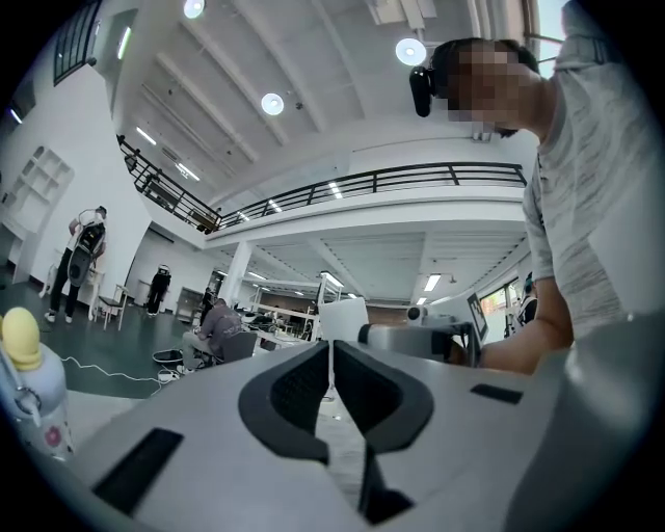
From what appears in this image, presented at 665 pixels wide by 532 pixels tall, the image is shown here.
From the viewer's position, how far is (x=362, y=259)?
360.1cm

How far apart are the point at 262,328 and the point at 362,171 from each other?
3.51 meters

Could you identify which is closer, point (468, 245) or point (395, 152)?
point (468, 245)

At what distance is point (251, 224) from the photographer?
2996mm

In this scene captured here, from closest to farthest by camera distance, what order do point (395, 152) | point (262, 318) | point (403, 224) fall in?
point (403, 224)
point (262, 318)
point (395, 152)

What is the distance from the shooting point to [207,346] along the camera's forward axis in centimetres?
143.2

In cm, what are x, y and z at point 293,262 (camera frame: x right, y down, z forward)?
(-118.6, -2.9, 480.4)

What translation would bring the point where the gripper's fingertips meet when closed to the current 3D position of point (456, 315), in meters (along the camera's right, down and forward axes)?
(0.131, 0.004, 0.032)

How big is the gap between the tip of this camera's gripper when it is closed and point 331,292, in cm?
233.1

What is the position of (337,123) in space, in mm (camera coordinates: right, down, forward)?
(167, -4105, 3665)

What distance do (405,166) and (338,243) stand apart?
6.332 ft

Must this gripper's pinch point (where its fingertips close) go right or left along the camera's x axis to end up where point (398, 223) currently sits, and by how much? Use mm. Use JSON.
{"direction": "right", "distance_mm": 824}

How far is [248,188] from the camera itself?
5083mm

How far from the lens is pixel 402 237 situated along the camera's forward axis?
99.90 inches

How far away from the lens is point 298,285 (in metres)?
2.27

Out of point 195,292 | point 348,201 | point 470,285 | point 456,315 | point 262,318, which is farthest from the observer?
point 195,292

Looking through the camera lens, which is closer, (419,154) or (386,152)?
(419,154)

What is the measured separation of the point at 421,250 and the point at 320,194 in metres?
2.31

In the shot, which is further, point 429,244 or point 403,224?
point 429,244

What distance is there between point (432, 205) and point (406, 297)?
5375 millimetres

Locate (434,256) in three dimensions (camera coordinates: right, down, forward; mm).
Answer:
(2035, -141, 2755)

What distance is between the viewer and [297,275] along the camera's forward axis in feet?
18.90

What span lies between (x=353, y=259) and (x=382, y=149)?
8.841 feet

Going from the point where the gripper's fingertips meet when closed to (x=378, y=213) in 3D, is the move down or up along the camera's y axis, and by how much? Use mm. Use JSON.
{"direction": "up", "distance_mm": 707}

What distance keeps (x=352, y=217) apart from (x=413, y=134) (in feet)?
9.84

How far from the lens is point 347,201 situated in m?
2.11

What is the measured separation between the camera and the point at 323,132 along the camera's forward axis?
156.16 inches
